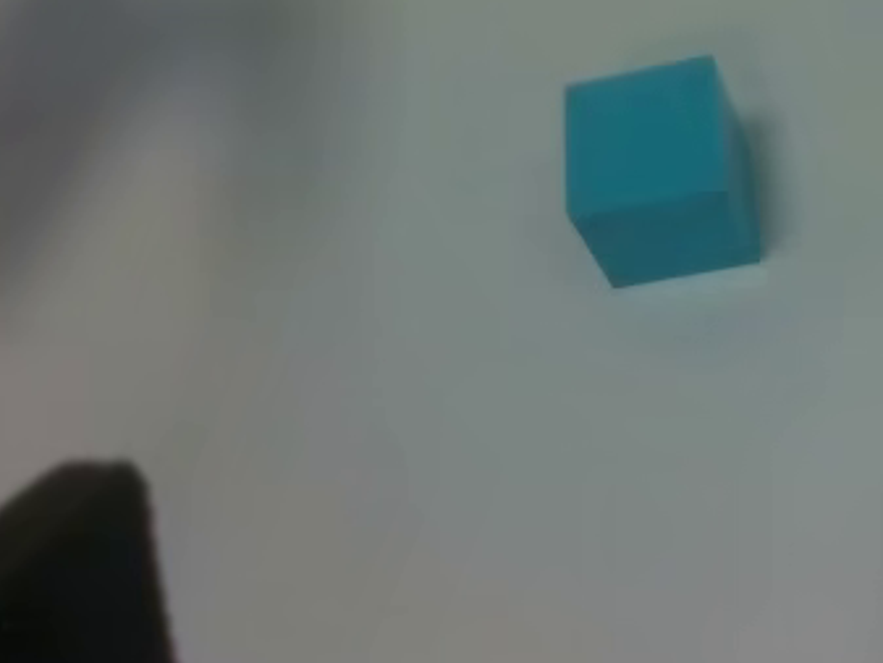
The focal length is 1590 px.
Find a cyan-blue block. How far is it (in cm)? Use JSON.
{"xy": [661, 200], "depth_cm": 36.3}
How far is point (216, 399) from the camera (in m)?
0.41
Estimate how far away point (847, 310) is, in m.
0.38
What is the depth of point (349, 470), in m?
0.39
